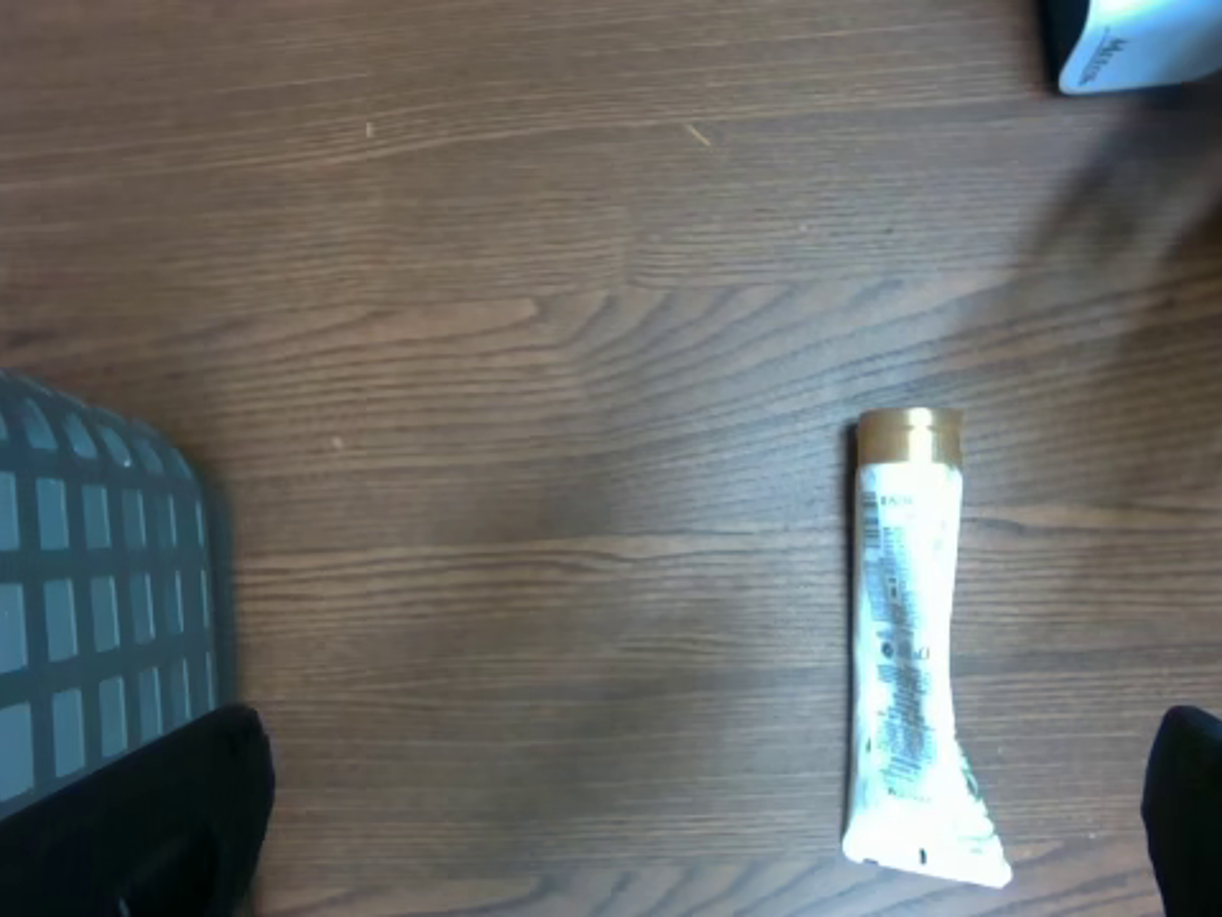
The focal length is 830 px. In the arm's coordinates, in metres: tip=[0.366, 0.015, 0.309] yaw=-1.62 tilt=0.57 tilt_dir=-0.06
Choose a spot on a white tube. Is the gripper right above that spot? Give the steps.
White tube: pixel (915, 818)
Where the gripper would land: (688, 601)
Offset right in the image ≈ 0.101 m
Offset up in the image ≈ -0.092 m
Image right, in the arm's axes = (cos(yaw), sin(yaw)) = (cos(-1.62), sin(-1.62)) = (-0.049, -0.999)
Image up, in the arm's axes = (-sin(yaw), cos(yaw)) = (0.999, -0.049)
Move = offset right × image right + offset up × image up = 0.101 × (-0.049, -0.999) + (-0.092) × (0.999, -0.049) = (-0.097, -0.096) m
New position = tip + move = (0.366, 0.015) + (-0.097, -0.096) = (0.269, -0.081) m
Distance to move = √((-0.097)² + (-0.096)²) = 0.136 m
Lined up (within 0.02 m)? 0.136 ≥ 0.02, so no
